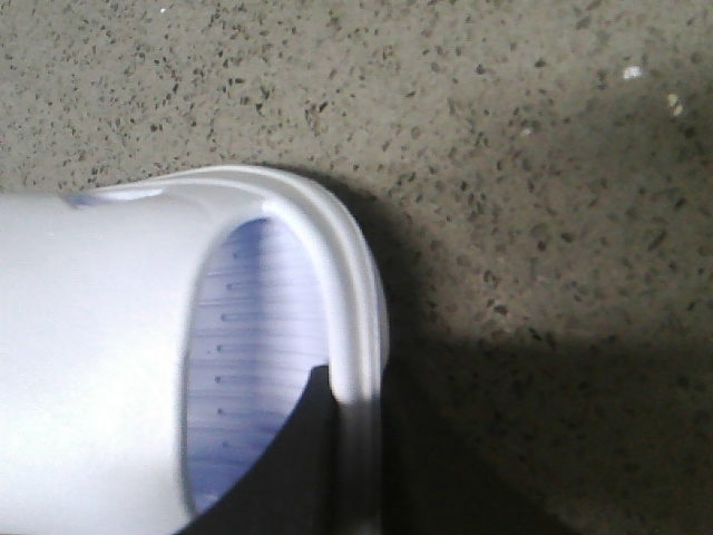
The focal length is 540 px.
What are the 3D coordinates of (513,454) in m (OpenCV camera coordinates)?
(0.034, 0.045, 0.124)

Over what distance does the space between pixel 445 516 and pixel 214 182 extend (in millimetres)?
108

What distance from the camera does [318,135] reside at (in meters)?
0.157

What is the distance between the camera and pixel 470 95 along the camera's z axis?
0.137 meters

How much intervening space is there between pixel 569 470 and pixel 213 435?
8.6 centimetres

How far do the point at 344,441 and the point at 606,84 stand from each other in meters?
0.096

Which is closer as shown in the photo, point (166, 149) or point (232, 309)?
point (232, 309)

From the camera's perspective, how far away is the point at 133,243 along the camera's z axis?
5.53 inches

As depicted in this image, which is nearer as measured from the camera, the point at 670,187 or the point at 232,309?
the point at 670,187

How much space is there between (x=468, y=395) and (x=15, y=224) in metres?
0.131

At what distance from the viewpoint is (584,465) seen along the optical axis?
11.7 centimetres

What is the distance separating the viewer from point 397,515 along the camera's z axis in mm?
64

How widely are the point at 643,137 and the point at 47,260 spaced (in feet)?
0.491

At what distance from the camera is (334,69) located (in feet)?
0.515

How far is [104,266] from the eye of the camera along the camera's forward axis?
0.141 m

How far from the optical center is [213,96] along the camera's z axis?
178mm

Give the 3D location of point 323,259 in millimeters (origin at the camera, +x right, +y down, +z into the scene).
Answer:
(-8, 1, 114)

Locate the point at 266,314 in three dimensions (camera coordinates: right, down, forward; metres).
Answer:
(-0.024, 0.015, 0.142)

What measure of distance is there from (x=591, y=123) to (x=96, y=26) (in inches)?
7.24

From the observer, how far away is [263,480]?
73 millimetres

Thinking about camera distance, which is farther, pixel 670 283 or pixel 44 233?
pixel 44 233

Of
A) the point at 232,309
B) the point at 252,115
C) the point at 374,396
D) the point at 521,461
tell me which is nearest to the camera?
the point at 374,396

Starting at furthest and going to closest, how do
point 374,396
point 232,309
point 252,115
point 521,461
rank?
point 252,115
point 232,309
point 521,461
point 374,396
